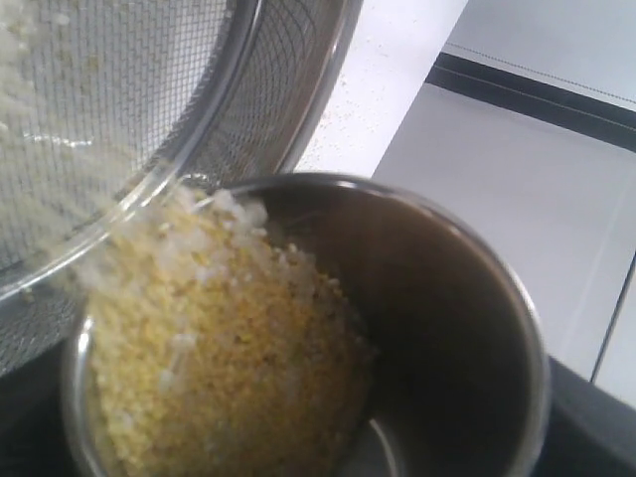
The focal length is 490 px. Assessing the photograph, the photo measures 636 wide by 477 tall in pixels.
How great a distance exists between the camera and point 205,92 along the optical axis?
0.216 m

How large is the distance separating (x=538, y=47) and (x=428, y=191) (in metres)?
0.329

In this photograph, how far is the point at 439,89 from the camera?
3.230 ft

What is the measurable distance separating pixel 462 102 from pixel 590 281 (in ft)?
1.340

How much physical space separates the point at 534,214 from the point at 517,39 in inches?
12.99

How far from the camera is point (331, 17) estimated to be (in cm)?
18.6

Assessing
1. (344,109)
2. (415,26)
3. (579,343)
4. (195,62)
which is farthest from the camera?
(579,343)

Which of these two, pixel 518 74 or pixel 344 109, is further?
pixel 518 74

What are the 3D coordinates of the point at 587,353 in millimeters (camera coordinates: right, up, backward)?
(474, -233, -870)

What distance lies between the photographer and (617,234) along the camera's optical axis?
2.927 ft

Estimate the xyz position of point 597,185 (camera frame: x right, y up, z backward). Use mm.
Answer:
(516, 66, -912)

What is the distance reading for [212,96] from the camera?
0.218 metres

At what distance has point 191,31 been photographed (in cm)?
19.8

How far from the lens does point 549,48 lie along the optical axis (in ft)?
2.992

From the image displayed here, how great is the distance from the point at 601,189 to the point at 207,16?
908 millimetres

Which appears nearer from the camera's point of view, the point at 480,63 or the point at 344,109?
the point at 344,109

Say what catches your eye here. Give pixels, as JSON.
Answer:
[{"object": "tilted steel cup", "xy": [457, 328]}]

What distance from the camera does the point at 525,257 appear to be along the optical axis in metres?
0.910
